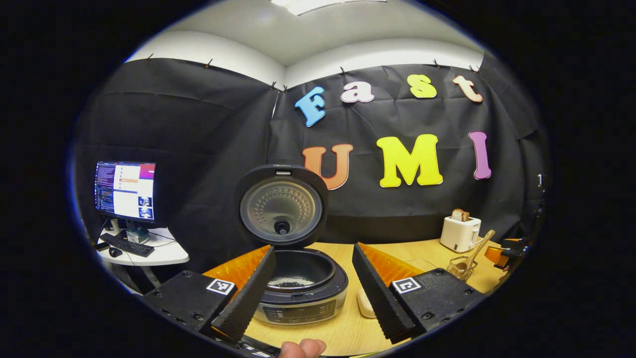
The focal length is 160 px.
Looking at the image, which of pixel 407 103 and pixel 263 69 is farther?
pixel 263 69

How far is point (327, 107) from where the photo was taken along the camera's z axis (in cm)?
90.3

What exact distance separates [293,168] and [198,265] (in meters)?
0.959

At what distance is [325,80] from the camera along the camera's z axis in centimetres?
92.1

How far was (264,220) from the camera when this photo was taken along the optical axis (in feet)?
1.108

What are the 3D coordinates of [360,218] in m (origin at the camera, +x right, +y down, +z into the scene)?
(0.220, 0.213, 0.736)

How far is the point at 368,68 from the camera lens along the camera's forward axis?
2.492 ft

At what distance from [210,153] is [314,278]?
0.880 m

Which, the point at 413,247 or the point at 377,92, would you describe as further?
the point at 377,92

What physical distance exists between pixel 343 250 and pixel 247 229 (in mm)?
500

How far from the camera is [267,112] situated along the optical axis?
1.043 meters

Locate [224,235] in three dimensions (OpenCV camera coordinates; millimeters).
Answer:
(-553, 380, 785)

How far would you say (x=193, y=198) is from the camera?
69.3 centimetres

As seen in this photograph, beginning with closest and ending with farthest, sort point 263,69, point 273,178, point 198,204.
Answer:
1. point 273,178
2. point 198,204
3. point 263,69

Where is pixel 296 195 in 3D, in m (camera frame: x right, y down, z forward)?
(-0.042, 0.036, 0.336)

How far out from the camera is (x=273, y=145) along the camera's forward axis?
1.013 meters

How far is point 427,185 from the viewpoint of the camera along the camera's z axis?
2.002 feet

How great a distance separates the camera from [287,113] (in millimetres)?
1045

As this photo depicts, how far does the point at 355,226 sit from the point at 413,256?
34.1 cm

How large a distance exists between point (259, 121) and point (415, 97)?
3.333ft

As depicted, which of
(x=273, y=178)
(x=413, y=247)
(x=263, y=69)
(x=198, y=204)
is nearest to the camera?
(x=273, y=178)

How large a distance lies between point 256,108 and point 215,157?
1.644 feet

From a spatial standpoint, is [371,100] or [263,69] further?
[263,69]
